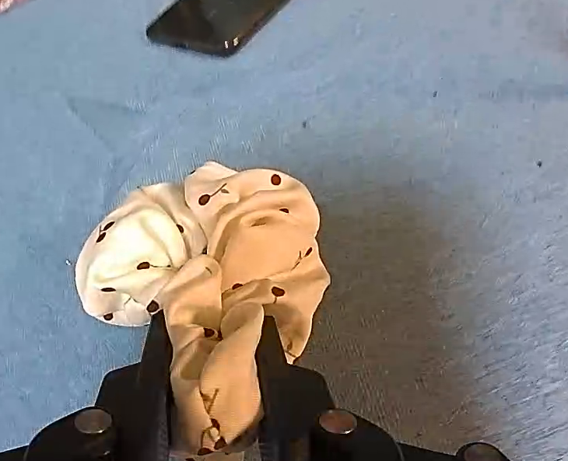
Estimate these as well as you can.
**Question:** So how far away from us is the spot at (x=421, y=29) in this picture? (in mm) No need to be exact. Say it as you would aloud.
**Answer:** two hundred thirty-one millimetres

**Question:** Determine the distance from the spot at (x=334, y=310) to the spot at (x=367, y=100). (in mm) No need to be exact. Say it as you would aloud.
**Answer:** one hundred one millimetres

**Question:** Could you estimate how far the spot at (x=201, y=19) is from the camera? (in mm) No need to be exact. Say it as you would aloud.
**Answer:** two hundred seventy-two millimetres

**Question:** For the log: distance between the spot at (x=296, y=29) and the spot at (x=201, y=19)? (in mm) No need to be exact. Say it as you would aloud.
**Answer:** sixty-three millimetres

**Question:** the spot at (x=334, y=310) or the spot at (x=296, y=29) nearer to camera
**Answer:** the spot at (x=334, y=310)

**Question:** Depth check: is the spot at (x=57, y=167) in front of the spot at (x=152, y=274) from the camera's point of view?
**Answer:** no

